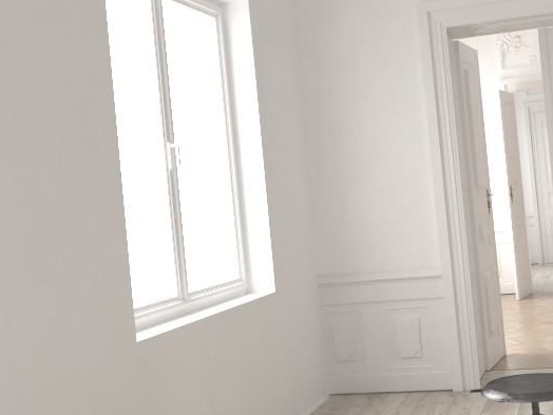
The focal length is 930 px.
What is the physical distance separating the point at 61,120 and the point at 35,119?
6.7 inches

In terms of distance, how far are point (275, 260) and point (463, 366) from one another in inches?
59.6

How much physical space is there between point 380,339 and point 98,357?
3.00 metres

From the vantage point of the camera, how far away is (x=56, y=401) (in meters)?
3.41

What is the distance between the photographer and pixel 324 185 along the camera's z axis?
254 inches

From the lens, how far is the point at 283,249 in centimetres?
584

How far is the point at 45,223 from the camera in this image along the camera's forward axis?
136 inches

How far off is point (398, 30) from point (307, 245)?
1.58m

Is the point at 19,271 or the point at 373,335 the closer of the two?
the point at 19,271

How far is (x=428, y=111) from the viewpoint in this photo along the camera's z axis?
614cm

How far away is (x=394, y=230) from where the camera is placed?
629 cm

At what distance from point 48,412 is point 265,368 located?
2158mm

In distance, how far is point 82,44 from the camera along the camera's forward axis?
149 inches

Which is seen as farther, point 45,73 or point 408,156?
point 408,156

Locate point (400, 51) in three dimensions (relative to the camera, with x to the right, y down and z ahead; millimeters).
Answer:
(837, -1055, 6235)

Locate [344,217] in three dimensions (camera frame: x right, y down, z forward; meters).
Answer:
(0.47, 0.06, 6.40)

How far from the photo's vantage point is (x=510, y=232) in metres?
10.5

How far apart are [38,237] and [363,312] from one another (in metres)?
3.37

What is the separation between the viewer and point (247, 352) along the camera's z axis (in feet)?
16.9

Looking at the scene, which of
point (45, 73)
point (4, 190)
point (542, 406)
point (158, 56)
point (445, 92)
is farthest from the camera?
point (445, 92)

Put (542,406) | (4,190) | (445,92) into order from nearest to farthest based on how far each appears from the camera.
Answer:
(4,190)
(542,406)
(445,92)

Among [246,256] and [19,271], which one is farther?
[246,256]

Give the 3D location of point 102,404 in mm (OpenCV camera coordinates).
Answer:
(-671, 766, 3702)
